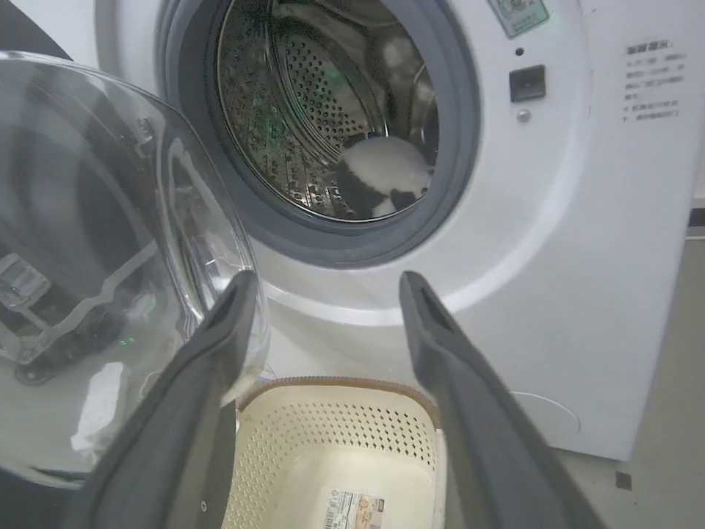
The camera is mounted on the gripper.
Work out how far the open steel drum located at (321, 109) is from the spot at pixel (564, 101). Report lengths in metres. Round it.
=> 0.54 metres
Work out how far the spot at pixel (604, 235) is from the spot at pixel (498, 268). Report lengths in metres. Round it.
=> 0.09 metres
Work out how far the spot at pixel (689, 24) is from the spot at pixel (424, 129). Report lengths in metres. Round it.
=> 0.48 metres
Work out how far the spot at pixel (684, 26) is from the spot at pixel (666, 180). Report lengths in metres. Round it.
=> 0.09 metres
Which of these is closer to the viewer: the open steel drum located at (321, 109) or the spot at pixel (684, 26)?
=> the spot at pixel (684, 26)
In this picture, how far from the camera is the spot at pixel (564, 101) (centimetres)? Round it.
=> 26 centimetres
